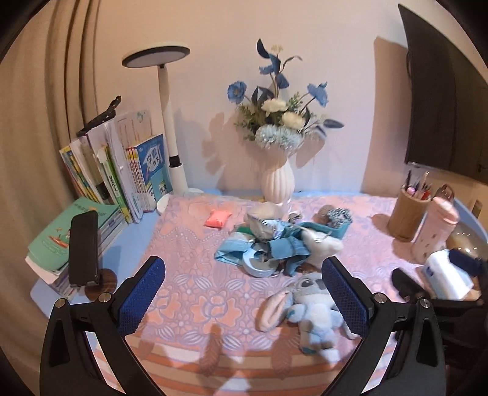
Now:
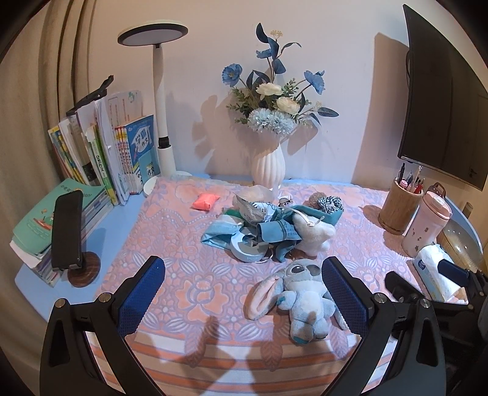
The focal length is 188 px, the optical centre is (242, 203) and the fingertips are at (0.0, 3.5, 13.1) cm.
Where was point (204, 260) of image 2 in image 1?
[218, 276]
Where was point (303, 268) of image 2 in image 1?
[312, 282]
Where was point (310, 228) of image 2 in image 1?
[317, 244]
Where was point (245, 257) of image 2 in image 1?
[256, 272]
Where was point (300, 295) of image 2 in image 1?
[309, 308]
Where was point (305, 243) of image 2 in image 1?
[314, 258]
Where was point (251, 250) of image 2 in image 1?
[262, 265]
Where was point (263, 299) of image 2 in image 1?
[273, 313]
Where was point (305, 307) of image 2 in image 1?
[314, 319]
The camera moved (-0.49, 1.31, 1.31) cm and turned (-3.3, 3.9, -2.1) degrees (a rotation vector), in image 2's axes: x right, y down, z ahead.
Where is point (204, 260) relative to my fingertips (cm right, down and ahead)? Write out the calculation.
Match in image 1: (218, 276)
Lens distortion: small
Corrected for the turn = (218, 276) rotated by (3.3, -3.9, 2.1) degrees = (203, 263)
Disparity in y = 263 − 260 = 3 px, too small to triangulate
Depth by eye ≈ 30.5 cm
Right of the camera ≈ -6.4 cm
Down from the camera ≈ 9.8 cm
Offset = (right, down, depth) − fingertips = (-6.4, 9.8, 30.5) − (0.0, 3.5, 13.1) = (-6.4, 6.3, 17.4) cm
Would closing now pinch that exact spot? no
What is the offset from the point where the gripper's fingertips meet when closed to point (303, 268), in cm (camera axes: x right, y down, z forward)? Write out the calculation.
Match in image 1: (312, 282)
Lens distortion: too large to triangulate
Depth by eye ≈ 23.4 cm
Right of the camera ≈ 8.4 cm
Down from the camera ≈ 8.9 cm
Offset = (right, down, depth) − fingertips = (8.4, 8.9, 23.4) − (0.0, 3.5, 13.1) = (8.4, 5.4, 10.3) cm
Would closing now pinch that exact spot? no
